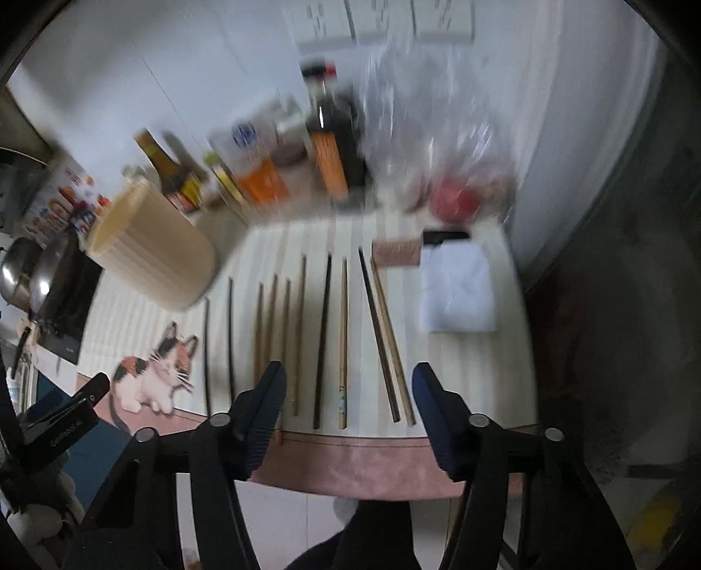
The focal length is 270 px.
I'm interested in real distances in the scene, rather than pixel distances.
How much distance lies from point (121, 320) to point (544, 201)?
87.7 cm

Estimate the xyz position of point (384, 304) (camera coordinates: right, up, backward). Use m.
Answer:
(0.046, -0.008, -0.363)

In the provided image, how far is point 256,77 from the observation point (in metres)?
0.315

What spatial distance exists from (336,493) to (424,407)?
273mm

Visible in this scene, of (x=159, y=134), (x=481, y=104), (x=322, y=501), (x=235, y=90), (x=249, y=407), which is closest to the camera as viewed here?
(x=249, y=407)

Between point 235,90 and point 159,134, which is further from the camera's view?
point 159,134

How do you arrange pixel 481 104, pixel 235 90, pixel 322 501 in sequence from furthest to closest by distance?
pixel 322 501
pixel 235 90
pixel 481 104

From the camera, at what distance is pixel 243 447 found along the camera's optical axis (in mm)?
70

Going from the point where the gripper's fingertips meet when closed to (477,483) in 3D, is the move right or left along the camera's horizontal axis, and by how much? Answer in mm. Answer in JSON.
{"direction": "right", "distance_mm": 30}

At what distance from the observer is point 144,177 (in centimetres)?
43.1

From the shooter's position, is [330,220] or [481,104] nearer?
[481,104]

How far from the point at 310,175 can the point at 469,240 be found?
262 mm

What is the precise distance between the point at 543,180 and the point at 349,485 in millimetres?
515

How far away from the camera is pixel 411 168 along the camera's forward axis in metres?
0.333

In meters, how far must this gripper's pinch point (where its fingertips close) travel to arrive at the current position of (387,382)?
0.209

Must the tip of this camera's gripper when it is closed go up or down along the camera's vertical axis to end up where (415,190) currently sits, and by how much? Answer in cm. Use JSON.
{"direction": "up", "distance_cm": 19.2}

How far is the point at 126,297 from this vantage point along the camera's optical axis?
1.558 feet

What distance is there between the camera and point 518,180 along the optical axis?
1.125ft

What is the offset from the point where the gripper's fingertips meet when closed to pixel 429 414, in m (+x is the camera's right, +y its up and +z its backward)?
(0.028, -0.006, 0.040)

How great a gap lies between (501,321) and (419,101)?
0.312 meters

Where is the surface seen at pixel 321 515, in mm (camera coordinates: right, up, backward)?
(-118, -901, -852)

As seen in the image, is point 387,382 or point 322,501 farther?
point 322,501

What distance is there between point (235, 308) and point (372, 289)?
0.215 metres

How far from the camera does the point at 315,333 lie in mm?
364

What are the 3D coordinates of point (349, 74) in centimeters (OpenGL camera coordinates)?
(-0.1, 35.3, -32.0)

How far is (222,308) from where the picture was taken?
16.01 inches

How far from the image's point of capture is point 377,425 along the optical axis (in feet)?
0.991
